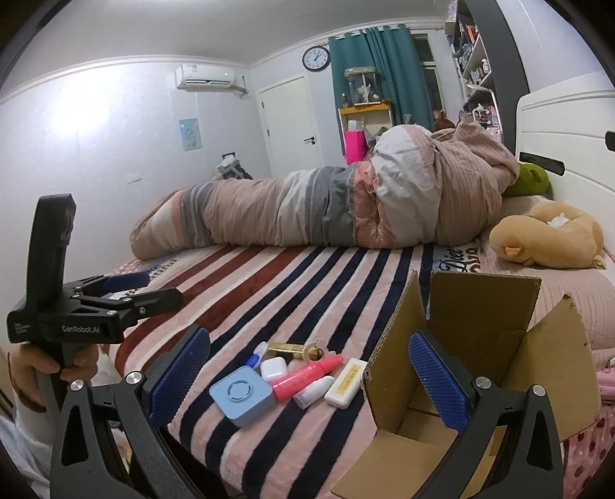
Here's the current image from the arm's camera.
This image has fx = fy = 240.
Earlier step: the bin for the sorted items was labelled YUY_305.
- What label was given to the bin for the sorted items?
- The bin was labelled YUY_305.
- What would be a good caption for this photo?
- A gripper is held over a bed where small items lie beside an open box.
- What's the distance from my viewpoint to the pink-red tube located at (x=304, y=377)?
- ~12 inches
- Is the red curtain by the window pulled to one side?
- The curtain by the window is teal, not red.
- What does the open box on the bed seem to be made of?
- It seems to be made of brown cardboard.
